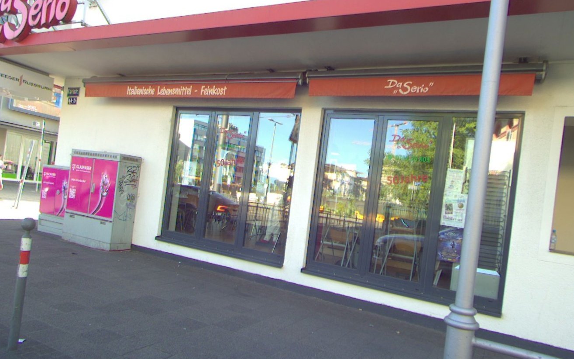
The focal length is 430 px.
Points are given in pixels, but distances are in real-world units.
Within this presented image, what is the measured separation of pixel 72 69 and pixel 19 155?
24.6 meters

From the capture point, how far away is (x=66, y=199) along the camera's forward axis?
8.64 meters

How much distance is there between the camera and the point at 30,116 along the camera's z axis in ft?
84.5

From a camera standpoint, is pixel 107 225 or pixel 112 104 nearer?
pixel 107 225

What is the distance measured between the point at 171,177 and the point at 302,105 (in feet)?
9.46

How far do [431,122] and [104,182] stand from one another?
18.8 feet

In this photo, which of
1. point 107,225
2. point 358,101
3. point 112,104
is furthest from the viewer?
point 112,104

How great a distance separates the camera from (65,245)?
7.92 m

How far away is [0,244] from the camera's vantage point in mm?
7260

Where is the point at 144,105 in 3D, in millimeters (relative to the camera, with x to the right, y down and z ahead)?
(-2756, -1374, 8319)

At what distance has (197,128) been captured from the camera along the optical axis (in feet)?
40.9

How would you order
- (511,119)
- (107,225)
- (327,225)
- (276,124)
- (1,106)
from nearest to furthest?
1. (511,119)
2. (327,225)
3. (107,225)
4. (276,124)
5. (1,106)

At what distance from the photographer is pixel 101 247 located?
7.81m

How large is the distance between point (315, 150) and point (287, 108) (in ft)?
2.73

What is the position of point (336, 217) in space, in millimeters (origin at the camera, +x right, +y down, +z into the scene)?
(827, 611, 7220)

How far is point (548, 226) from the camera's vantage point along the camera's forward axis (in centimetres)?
497

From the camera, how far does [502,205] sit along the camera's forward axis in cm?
539

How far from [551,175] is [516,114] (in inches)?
32.0

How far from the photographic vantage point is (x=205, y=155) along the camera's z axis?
7.55 metres

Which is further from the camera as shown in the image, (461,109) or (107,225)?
(107,225)

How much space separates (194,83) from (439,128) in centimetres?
394

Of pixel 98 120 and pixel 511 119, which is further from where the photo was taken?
pixel 98 120

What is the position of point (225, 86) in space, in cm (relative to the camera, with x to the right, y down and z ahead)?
(-98, -142, 691)
